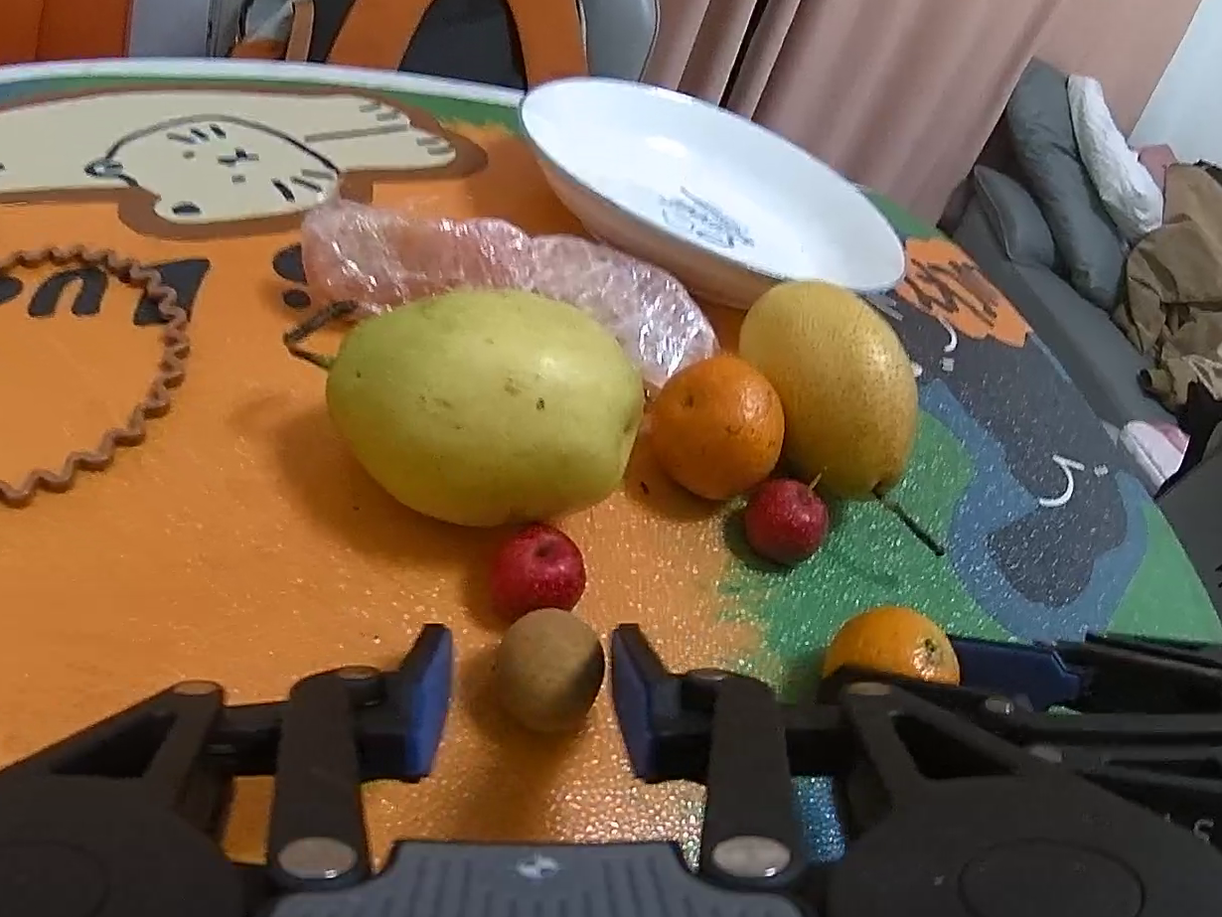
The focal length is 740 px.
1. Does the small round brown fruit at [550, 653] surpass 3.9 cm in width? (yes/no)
No.
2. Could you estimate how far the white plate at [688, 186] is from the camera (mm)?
385 mm.
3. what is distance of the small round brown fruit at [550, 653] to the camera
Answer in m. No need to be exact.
0.16 m.
